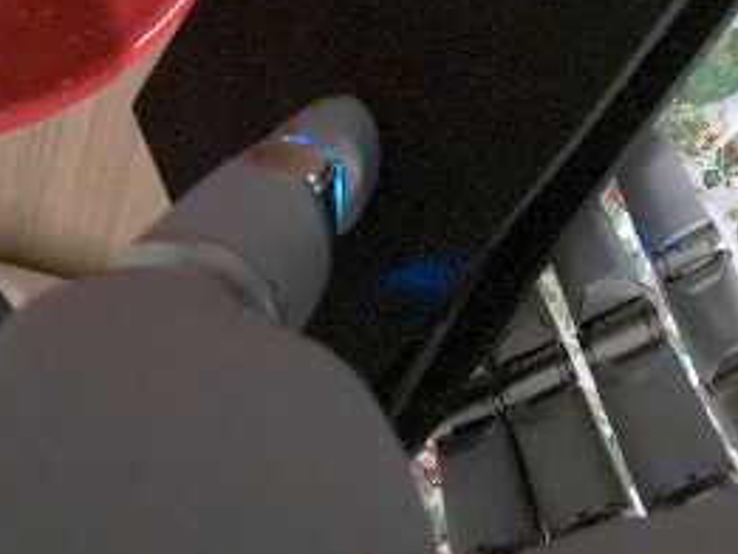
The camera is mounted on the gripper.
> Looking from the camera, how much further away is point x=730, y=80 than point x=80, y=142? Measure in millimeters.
279 millimetres.
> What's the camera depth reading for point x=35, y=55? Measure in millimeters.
Close to 236 millimetres.
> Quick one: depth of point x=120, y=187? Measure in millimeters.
The depth is 415 millimetres.
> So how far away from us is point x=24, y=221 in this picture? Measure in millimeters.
It's 365 millimetres away.
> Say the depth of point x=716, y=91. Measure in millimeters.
Somewhere near 648 millimetres.
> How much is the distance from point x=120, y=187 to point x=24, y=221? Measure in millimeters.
I get 62 millimetres.
